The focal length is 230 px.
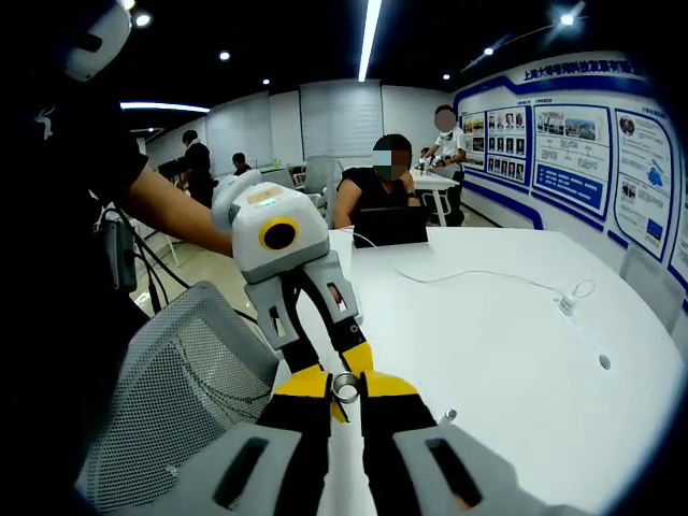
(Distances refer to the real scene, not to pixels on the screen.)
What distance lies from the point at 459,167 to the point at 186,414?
2833mm

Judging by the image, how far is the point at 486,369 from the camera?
263mm

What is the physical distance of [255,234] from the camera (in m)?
0.140

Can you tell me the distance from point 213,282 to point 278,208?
90.38 inches

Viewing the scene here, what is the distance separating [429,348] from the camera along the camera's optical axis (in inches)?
12.44

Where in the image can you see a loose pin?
(448, 415)

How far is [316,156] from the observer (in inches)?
155.55

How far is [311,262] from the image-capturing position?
187 mm

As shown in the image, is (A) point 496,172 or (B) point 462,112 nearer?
(A) point 496,172

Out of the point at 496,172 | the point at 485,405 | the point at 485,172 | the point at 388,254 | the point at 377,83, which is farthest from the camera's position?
the point at 377,83

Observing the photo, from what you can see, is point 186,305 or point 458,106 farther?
point 458,106

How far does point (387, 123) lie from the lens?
12.522 ft

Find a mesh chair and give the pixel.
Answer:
[184, 399]

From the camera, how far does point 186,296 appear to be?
0.220m

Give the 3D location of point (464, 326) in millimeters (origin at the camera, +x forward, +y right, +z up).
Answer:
(348, 204, -105)

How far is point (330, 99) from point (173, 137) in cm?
392.9

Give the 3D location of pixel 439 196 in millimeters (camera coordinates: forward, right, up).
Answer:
(2025, 895, 689)

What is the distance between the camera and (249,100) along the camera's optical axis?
3469 millimetres

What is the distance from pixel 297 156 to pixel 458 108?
3.439m
